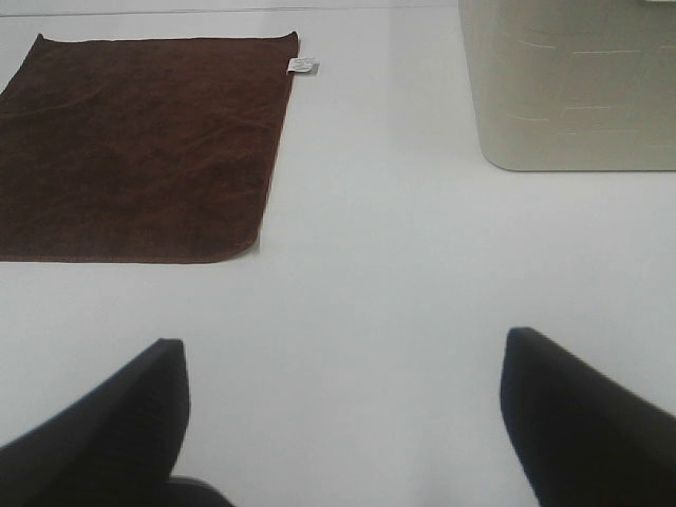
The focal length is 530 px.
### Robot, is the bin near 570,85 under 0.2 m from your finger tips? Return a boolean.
False

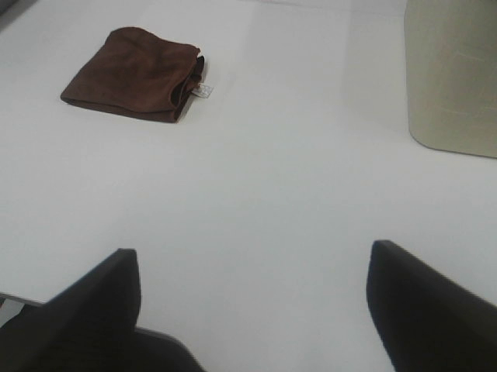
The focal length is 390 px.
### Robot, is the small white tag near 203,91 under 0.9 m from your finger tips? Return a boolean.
True

